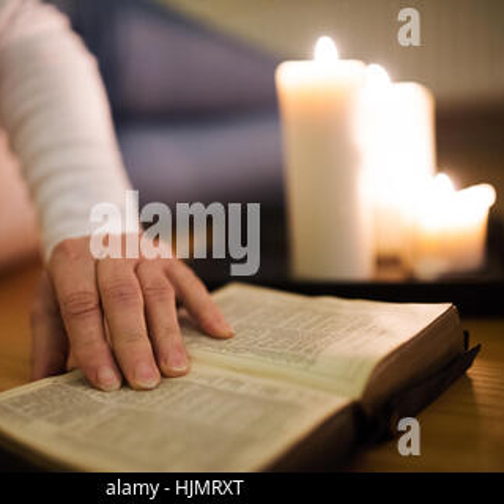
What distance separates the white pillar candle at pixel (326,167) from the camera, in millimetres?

Estimated at 586 mm.

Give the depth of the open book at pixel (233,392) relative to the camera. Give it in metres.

About 0.411 m.

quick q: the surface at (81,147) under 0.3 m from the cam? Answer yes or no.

no

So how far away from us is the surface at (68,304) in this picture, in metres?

0.475 m.

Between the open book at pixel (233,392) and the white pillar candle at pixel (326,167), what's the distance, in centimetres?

My estimate is 22.5 cm.

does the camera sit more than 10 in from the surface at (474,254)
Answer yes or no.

yes

